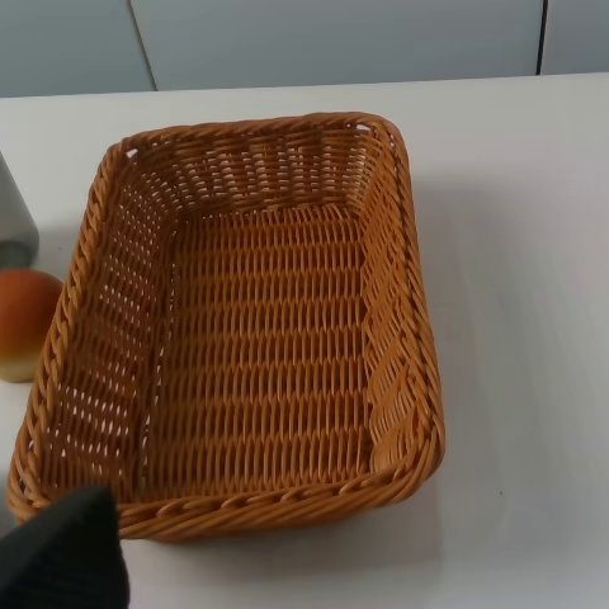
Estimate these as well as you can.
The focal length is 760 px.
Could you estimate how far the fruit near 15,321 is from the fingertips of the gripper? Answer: Around 15.4 in, I'd say.
